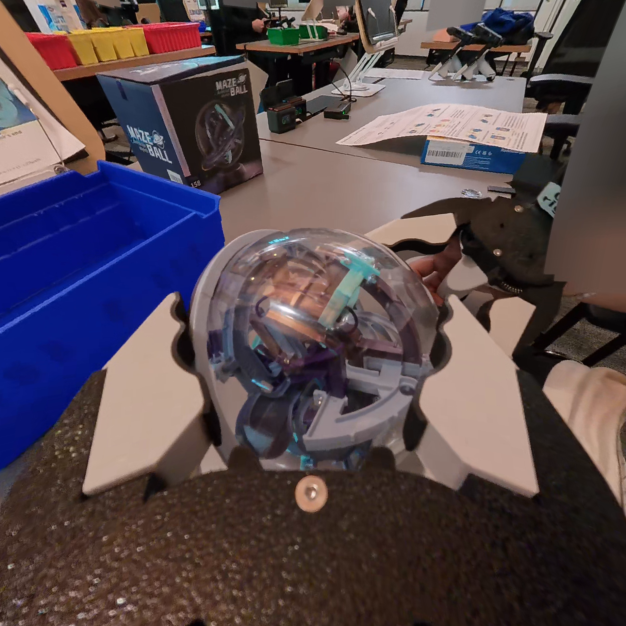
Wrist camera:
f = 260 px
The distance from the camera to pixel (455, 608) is 4 cm.
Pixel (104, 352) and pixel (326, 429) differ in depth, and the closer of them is pixel (326, 429).
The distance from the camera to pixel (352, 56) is 322 cm.
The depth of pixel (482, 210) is 20 cm.
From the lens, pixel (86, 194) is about 34 cm away.
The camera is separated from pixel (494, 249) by 19 cm.
